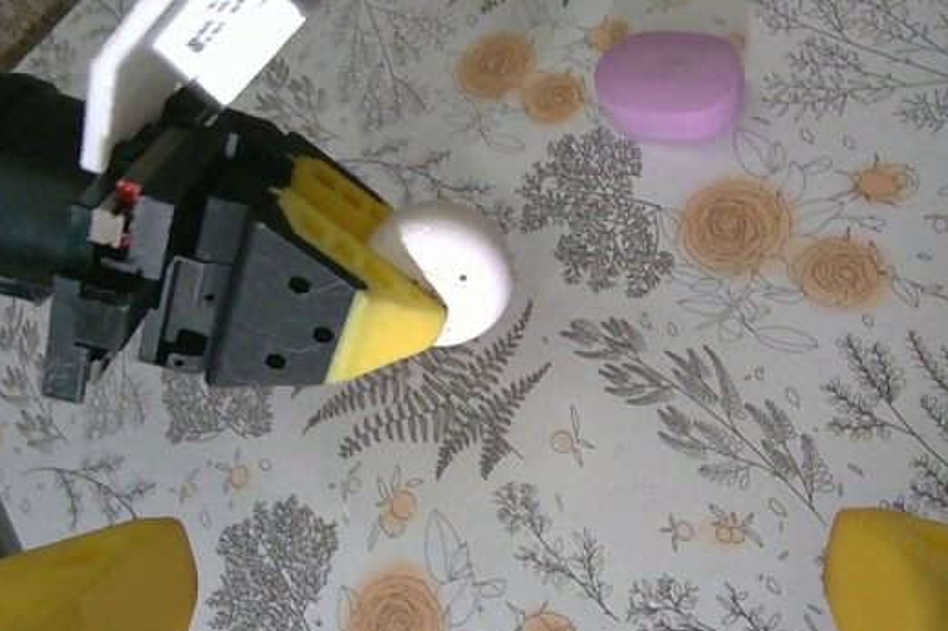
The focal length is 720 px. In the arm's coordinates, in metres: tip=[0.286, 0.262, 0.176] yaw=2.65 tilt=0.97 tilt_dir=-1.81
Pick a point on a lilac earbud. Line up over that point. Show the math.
Lilac earbud: at (670, 86)
Where the gripper would land: (679, 610)
Error right in the image ≈ 0.025 m
Error up in the image ≈ 0.184 m
Image right, in the arm's axes = (cos(yaw), sin(yaw)) = (cos(2.65), sin(2.65)) = (-0.882, 0.472)
Image up, in the arm's axes = (-sin(yaw), cos(yaw)) = (-0.472, -0.882)
Move = error right · image right + error up · image up = 0.025 · (-0.882, 0.472) + 0.184 · (-0.472, -0.882) = (-0.109, -0.150) m
New position = tip + move = (0.286, 0.262) + (-0.109, -0.150) = (0.177, 0.112) m
Length of the move = √((-0.109)² + (-0.150)²) = 0.185 m
Lined up already (within 0.02 m)? 0.185 ≥ 0.02, so no
